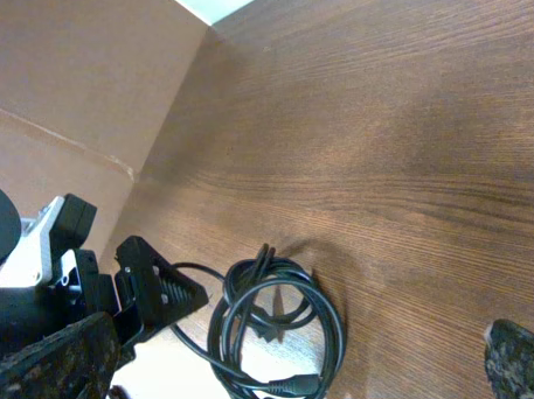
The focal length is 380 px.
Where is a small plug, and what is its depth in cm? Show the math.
Location: (299, 385)
Opposite edges: (268, 388), (318, 384)
Span in the image = sqrt((318 - 268)^2 + (388 - 384)^2) = 50 px
Physical span ≈ 3.8 cm
Distance from the camera = focal length * physical span / span in the image = 380 * 3.8 / 50 = 28.9 cm
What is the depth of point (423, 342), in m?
0.259
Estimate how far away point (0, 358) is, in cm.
18.3
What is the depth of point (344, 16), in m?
0.510
